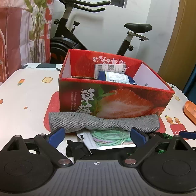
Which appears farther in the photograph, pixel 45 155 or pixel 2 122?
pixel 2 122

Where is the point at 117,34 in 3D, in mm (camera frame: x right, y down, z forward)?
(213, -701, 1092)

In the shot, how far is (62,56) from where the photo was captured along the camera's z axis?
930 mm

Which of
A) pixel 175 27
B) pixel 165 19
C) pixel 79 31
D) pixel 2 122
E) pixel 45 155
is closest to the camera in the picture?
pixel 45 155

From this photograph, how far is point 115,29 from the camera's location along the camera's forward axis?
1.054 metres

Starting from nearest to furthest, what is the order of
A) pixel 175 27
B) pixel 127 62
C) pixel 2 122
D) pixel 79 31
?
pixel 2 122
pixel 127 62
pixel 175 27
pixel 79 31

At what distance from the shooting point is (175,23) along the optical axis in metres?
0.534

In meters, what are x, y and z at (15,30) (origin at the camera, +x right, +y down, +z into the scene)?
(-0.362, -0.303, 0.325)

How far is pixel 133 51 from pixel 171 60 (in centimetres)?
63.2

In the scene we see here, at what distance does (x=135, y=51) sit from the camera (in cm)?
121.5

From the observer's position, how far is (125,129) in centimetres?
26.5

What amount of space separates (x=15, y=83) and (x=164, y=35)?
1053 millimetres

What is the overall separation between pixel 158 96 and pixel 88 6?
69.8cm

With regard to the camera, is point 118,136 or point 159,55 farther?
point 159,55

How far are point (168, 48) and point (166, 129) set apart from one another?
2.107 ft

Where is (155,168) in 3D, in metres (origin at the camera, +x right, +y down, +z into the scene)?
(0.032, 0.039, 0.048)

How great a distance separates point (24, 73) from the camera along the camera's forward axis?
43.3cm

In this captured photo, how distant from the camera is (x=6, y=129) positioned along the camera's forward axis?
21.6cm

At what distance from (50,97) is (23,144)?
297 mm

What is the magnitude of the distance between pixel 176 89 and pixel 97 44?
3.029 feet

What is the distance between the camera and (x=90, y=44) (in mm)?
1147

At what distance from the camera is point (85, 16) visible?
961 mm
